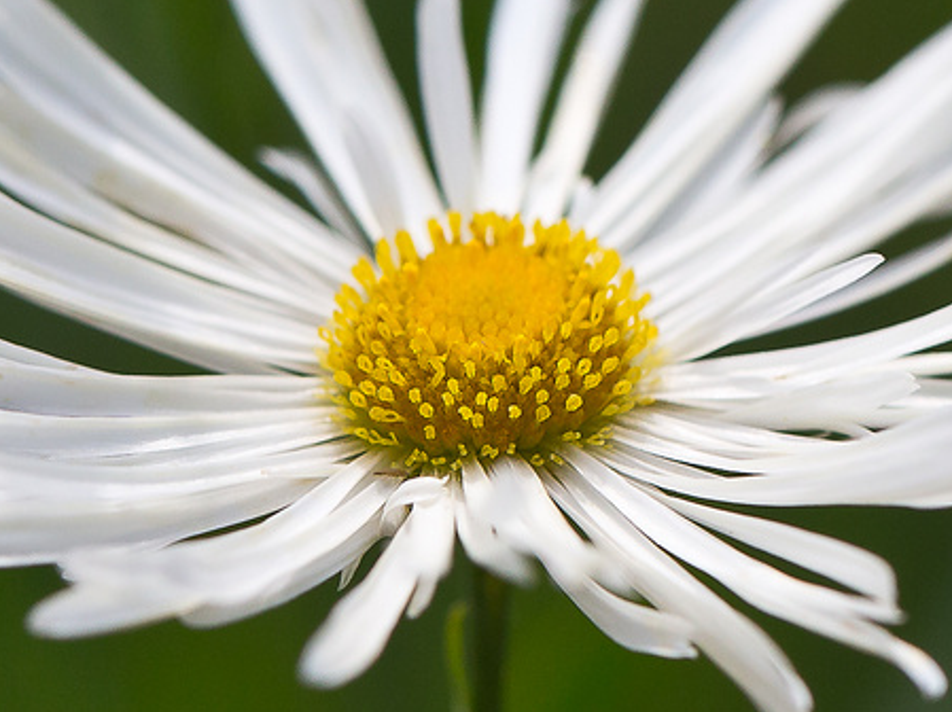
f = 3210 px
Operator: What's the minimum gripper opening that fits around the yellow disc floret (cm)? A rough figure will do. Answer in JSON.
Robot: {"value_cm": 1}
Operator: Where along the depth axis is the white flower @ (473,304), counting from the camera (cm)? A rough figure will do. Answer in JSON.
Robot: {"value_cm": 11}
